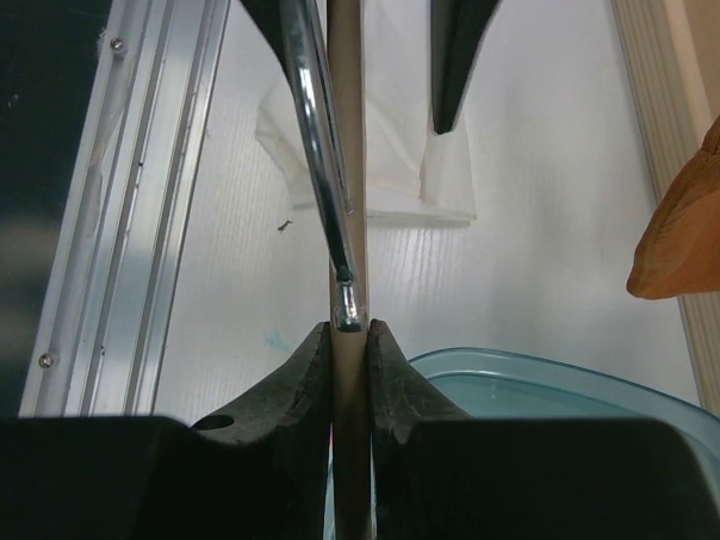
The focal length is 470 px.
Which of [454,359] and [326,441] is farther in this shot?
[454,359]

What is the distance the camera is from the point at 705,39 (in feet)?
1.249

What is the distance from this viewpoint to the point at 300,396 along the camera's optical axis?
0.287 feet

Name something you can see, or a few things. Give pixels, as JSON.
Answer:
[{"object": "bare wooden hanger", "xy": [347, 103]}]

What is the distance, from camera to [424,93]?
369mm

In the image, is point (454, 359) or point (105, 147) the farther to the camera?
point (105, 147)

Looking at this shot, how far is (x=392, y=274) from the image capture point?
350 mm

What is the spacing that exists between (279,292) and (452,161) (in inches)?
6.50

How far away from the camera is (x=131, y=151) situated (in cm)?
35.6

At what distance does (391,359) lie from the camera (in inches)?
4.21

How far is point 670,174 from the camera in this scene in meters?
0.346

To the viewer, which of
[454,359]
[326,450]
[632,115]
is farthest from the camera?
[632,115]

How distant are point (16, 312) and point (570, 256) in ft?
1.339

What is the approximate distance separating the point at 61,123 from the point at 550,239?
38.1cm

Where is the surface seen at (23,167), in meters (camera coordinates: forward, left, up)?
(0.350, 0.249, 0.076)

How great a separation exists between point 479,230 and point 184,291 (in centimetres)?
22.4

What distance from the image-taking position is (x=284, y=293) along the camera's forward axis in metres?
0.346

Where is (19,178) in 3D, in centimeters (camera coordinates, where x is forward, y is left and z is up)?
(34.9, 25.1, 6.8)
